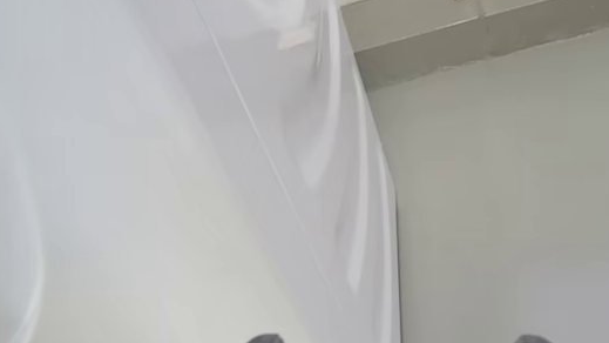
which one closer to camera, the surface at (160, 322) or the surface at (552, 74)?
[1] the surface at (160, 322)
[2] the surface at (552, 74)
1
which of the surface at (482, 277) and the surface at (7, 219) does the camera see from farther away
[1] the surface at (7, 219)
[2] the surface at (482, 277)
2
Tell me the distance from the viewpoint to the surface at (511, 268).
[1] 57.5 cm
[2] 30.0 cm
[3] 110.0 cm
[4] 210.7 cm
1
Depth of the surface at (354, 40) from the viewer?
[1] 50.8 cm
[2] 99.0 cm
2
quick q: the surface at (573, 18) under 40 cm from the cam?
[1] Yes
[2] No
2
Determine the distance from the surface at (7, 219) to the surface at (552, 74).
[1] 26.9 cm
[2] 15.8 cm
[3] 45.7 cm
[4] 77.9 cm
4
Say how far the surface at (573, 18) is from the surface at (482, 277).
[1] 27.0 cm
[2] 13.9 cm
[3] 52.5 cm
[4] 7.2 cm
3
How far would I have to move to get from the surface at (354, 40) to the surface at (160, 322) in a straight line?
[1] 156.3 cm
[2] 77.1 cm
2
